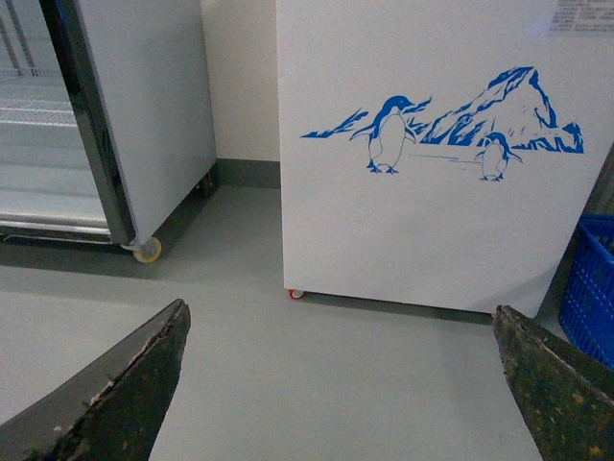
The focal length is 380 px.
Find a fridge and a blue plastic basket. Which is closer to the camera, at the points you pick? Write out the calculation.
Fridge: at (446, 134), depth ≈ 56.3 cm
Blue plastic basket: at (587, 311), depth ≈ 67.6 cm
Compare the depths: 56.3 < 67.6
Closer: fridge
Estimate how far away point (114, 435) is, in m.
0.069
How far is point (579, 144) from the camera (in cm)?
53.6
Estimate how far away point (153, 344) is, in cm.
8.0
